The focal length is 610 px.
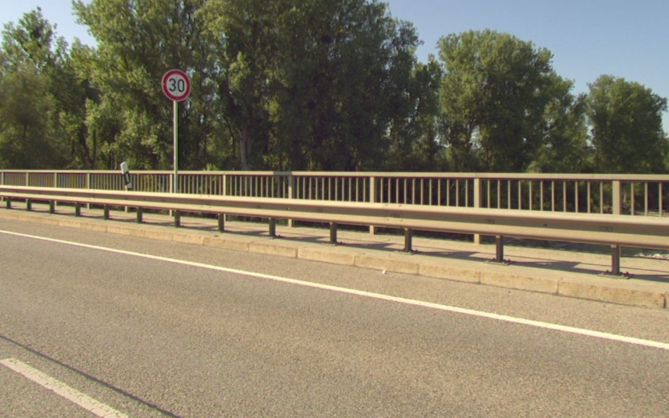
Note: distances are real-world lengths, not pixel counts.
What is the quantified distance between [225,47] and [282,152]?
1367cm

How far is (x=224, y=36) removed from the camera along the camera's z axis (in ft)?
216

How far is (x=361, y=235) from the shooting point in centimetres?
1009

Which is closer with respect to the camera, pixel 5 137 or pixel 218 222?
pixel 218 222

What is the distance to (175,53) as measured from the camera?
72.4 metres

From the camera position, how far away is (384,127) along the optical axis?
7817cm

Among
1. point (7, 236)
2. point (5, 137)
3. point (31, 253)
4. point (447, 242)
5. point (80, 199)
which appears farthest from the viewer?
point (5, 137)

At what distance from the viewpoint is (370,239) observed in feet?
31.2

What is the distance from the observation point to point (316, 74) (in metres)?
73.1

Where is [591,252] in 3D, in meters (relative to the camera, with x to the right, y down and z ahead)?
(3.30, 0.53, 8.00)

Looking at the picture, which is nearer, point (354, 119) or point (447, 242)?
point (447, 242)

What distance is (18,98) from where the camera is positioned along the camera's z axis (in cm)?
6073

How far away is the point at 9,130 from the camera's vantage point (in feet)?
205

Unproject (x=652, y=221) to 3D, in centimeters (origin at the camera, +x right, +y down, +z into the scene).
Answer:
(308, 12, 598)

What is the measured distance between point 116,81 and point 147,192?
218ft

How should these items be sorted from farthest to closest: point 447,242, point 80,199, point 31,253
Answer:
point 80,199
point 31,253
point 447,242

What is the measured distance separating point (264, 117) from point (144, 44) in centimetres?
1747

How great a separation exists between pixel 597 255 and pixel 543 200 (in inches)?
38.1

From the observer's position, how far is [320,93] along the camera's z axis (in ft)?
248

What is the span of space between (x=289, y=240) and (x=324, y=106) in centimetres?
6681

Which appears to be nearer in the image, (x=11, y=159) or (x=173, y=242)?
(x=173, y=242)

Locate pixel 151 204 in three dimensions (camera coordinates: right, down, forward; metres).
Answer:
(-3.49, -0.10, 11.72)

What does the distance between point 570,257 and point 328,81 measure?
69256 mm
